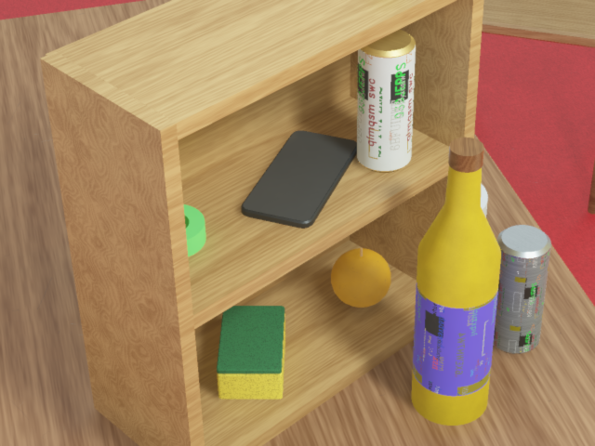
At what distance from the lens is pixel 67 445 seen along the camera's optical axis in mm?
1273

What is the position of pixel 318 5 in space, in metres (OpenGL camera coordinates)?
(0.018, 0.190, -1.143)

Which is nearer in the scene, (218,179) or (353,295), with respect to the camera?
(218,179)

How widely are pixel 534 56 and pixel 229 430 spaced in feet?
8.441

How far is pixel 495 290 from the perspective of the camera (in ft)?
3.964

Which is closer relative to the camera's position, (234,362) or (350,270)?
(234,362)

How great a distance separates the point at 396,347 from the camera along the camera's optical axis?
1368mm

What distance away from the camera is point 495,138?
130.29 inches

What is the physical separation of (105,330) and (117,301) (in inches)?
2.25

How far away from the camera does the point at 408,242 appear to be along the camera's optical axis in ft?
4.664

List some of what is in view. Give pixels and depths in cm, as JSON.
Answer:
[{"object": "can", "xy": [521, 288], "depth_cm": 130.7}]

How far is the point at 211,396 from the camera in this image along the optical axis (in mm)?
1301

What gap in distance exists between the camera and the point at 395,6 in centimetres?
113.9

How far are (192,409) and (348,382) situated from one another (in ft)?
0.722

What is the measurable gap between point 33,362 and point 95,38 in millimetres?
415

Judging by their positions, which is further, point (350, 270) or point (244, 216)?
point (350, 270)

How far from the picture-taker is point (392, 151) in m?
1.253

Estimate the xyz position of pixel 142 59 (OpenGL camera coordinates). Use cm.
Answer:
(-12.6, 13.3, -107.1)
